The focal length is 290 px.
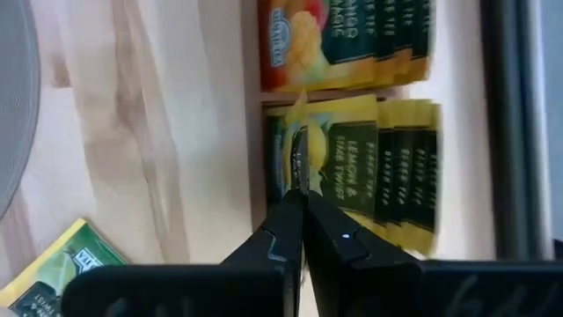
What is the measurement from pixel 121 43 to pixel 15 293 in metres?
0.178

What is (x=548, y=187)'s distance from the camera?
187 millimetres

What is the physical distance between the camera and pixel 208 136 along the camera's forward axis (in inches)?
7.40

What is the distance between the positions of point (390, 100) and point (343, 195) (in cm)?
4.7

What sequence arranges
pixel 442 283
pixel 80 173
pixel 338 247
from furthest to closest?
pixel 80 173 > pixel 338 247 > pixel 442 283

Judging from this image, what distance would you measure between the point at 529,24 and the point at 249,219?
0.710ft

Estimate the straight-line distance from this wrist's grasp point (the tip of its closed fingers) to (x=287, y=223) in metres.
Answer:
0.033

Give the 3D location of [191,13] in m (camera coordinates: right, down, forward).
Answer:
(-0.056, -0.091, 0.181)

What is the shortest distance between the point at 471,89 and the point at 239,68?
0.158 metres

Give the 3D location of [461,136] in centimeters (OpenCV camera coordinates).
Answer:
(12.6, -1.5, 19.7)

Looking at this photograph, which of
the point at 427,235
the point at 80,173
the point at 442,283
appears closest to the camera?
the point at 442,283

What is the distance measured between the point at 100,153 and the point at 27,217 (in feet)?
0.211

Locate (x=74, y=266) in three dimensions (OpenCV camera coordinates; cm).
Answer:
(-13.6, 7.2, 18.7)

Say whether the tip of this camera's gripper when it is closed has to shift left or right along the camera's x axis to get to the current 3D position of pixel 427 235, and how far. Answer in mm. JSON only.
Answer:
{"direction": "right", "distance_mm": 51}

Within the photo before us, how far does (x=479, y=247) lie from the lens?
0.204 metres

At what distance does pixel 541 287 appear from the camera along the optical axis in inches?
1.35

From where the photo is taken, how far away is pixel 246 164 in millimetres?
191

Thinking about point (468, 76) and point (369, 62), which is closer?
point (369, 62)

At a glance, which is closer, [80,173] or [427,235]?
[427,235]

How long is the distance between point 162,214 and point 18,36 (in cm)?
14.1

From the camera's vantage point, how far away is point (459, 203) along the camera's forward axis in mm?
202

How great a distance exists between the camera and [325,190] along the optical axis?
0.142 metres

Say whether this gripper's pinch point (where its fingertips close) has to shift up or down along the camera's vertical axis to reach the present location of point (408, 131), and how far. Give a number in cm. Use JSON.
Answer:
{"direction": "up", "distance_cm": 2.9}

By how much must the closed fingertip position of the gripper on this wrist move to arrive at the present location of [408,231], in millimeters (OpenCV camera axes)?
(44, 13, 11)

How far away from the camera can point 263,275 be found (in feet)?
0.111

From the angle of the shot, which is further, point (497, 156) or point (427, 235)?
point (497, 156)

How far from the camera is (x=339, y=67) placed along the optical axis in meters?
0.134
